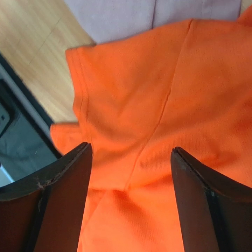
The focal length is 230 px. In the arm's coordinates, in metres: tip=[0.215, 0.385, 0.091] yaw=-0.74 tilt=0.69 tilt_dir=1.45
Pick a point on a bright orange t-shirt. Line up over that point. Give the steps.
Bright orange t-shirt: at (236, 89)
Where the gripper would land: (156, 127)
Offset right in the image ≈ 0.058 m
Offset up in the image ≈ 0.038 m
Image right, in the arm's axes = (cos(yaw), sin(yaw)) = (cos(-0.74), sin(-0.74)) = (0.738, -0.674)
Image up, in the arm's axes = (-sin(yaw), cos(yaw)) = (0.674, 0.738)
Move = offset right × image right + offset up × image up = 0.058 × (0.738, -0.674) + 0.038 × (0.674, 0.738) = (0.068, -0.011) m
Target = tip + move = (0.215, 0.385) + (0.068, -0.011) = (0.283, 0.374) m
Distance to move = √(0.068² + (-0.011)²) = 0.069 m
Lined up before moving (within 0.02 m)? 0.069 ≥ 0.02, so no
